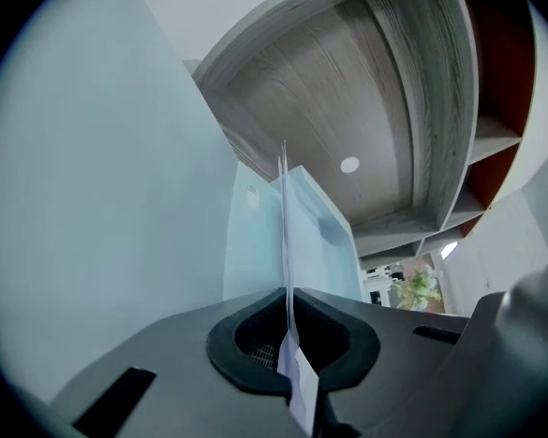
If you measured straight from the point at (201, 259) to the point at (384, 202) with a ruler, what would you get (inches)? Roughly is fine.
21
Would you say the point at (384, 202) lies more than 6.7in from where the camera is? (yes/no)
yes
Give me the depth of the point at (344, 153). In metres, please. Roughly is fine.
0.29
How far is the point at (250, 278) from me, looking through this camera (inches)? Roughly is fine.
5
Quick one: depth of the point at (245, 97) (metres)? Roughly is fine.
0.22
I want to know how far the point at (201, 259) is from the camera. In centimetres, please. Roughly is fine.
9
